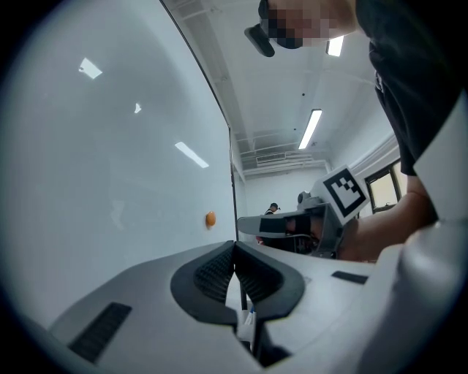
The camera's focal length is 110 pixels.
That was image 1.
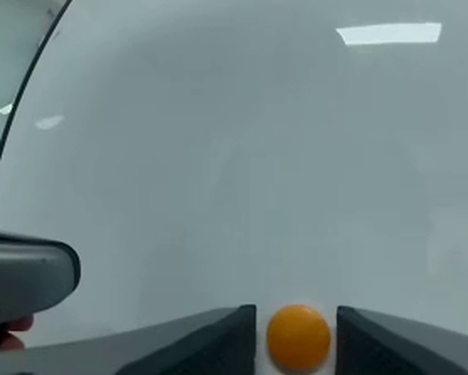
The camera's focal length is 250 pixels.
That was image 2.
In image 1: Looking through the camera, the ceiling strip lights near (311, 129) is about 183.0 cm away.
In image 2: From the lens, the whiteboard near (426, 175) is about 10.0 cm away.
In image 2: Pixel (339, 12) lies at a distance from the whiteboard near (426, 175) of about 12.5 cm.
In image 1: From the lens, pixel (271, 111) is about 215.0 cm away.
